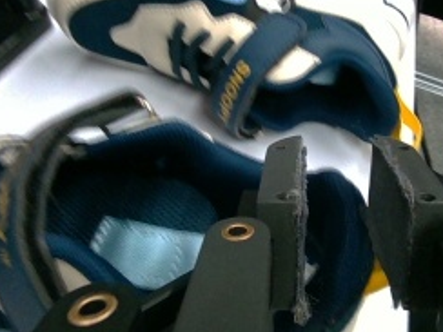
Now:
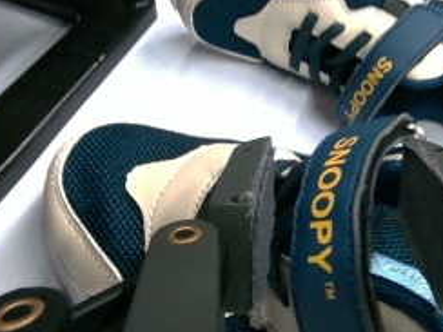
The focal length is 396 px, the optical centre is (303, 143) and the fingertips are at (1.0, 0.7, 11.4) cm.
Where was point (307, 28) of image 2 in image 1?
[177, 35]
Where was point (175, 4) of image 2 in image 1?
[53, 15]
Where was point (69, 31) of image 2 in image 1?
out of view
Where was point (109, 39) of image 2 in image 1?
out of view
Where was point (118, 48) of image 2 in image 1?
[5, 59]
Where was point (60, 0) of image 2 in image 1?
out of view
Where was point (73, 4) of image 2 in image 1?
out of view
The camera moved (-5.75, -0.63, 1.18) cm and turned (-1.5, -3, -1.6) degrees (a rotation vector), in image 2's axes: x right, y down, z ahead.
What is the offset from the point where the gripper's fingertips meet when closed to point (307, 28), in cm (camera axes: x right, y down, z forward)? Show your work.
Same point in image 1: (177, 35)
Lens distortion: small
Without the rotation = (177, 35) rotated by (1.5, 3, 1.6) degrees = (202, 22)
Disparity in x = 202 - 307 = -105 px
Pixels from centre = 202 - 303 = -101 px
Depth = (focal length * move right - pixels from centre * move ahead) / disparity = (396 * (-5.75) - (-101) * 1.18) / (-105) = (-2277 - (-119.18)) / (-105) = -2157.82 / (-105) = 20.6 cm
Right of the camera = (x - centre x) * depth / focal length = (307 - 303) * 20.6 / 396 = 0.2 cm
Down from the camera = (y - centre y) * depth / focal length = (28 - 143) * 20.6 / 396 = -6.0 cm
Offset = (right, down, depth) - fingertips = (0.2, -6.0, 20.6) - (1.0, 0.7, 11.4) = (-0.8, -6.7, 9.2) cm
If I closed now, would that point be between the fingertips? no
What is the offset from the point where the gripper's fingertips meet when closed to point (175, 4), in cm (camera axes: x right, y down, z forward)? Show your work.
Same point in image 1: (53, 15)
Lens distortion: small
Without the rotation = (53, 15) rotated by (1.5, 3, 1.6) degrees = (83, 1)
Disparity in x = 83 - 175 = -92 px
Pixels from centre = 83 - 303 = -220 px
Depth = (focal length * move right - pixels from centre * move ahead) / disparity = (396 * (-5.75) - (-220) * 1.18) / (-92) = (-2277 - (-259.6)) / (-92) = -2017.4 / (-92) = 21.9 cm
Right of the camera = (x - centre x) * depth / focal length = (175 - 303) * 21.9 / 396 = -7.1 cm
Down from the camera = (y - centre y) * depth / focal length = (4 - 143) * 21.9 / 396 = -7.7 cm
Offset = (right, down, depth) - fingertips = (-7.1, -7.7, 21.9) - (1.0, 0.7, 11.4) = (-8.1, -8.4, 10.5) cm
If I closed now, would that point be between the fingertips? no
